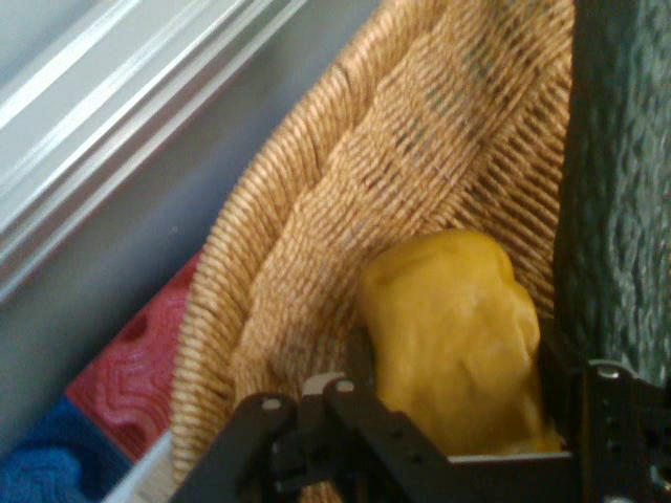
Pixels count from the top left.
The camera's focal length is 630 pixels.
[request] camera to the point at x=410, y=128 distance pls
(in centimeters) Just the number.
[reply] 24.0
[request] Range to the yellow fruit, in centimeters? Just the number. If something is missing from the image, reply None.
[reply] 18.9
